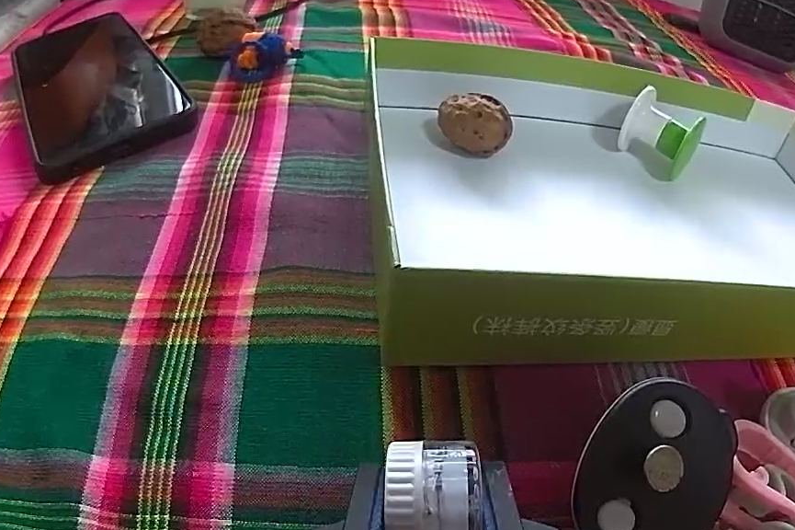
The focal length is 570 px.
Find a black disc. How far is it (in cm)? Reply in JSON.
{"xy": [655, 475], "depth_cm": 11.4}
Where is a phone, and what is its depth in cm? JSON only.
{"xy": [99, 93], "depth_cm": 21.4}
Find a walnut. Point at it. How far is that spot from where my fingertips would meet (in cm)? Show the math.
Where the fingertips would meet: pixel (427, 483), depth ≈ 13.1 cm
Walnut: pixel (473, 122), depth ≈ 20.6 cm
Ahead = object depth − fingertip depth = 20.6 − 13.1 = 7.5 cm
Right of the fingertips ≈ 1.7 cm
Down from the fingertips ≈ -11.6 cm
Distance = √(ahead² + right² + down²) = √(7.5² + 1.7² + (-11.6)²) = 13.9 cm
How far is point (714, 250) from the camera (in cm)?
21.0
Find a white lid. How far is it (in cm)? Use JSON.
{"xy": [435, 504], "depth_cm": 10.3}
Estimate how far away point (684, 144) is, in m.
0.217
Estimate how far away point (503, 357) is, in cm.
15.3
